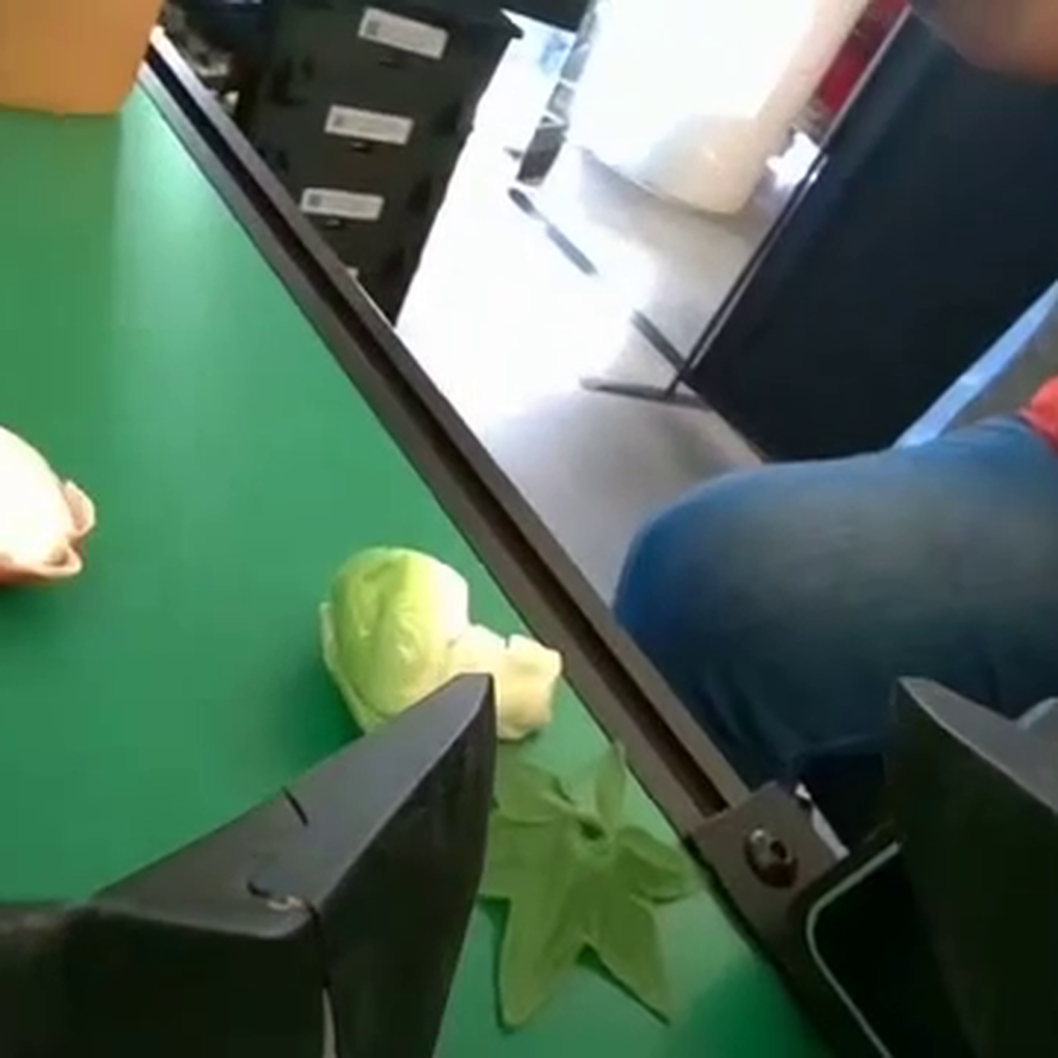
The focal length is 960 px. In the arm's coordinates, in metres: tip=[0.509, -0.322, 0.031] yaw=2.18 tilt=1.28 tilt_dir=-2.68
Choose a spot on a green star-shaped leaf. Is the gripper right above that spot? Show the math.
Green star-shaped leaf: pixel (577, 868)
Going straight down, the gripper lands at: (552, 858)
Gap right in the picture ≈ 0.004 m
Gap up in the picture ≈ -0.001 m
Picture right, in the arm's axes = (cos(yaw), sin(yaw)) = (cos(2.18), sin(2.18)) = (-0.572, 0.820)
Picture up, in the arm's axes = (-sin(yaw), cos(yaw)) = (-0.820, -0.572)
Move = gap right * picture right + gap up * picture up = 0.004 * (-0.572, 0.820) + (-0.001) * (-0.820, -0.572) = (-0.001, 0.004) m
Target = tip + move = (0.509, -0.322) + (-0.001, 0.004) = (0.508, -0.318) m
Distance to move = sqrt((-0.001)^2 + 0.004^2) = 0.004 m
Lined up (within 0.02 m)? 0.004 < 0.02, so yes
